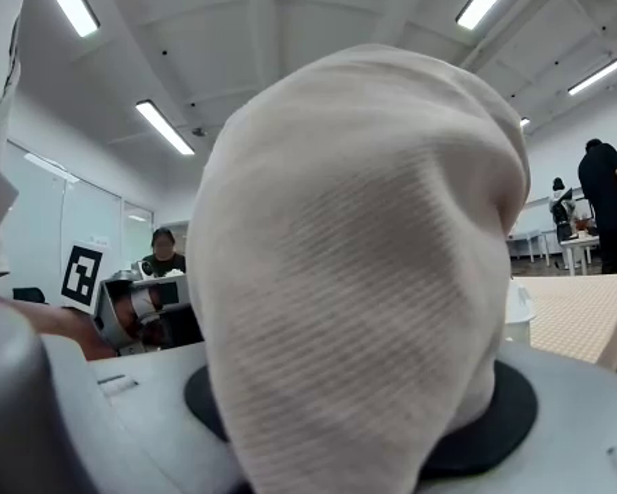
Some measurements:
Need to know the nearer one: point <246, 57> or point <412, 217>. point <412, 217>
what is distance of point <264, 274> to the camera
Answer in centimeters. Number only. 7.2
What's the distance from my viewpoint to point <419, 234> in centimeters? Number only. 6.1
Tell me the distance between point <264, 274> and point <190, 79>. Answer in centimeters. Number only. 355.5
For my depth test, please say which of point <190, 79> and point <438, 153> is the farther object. point <190, 79>
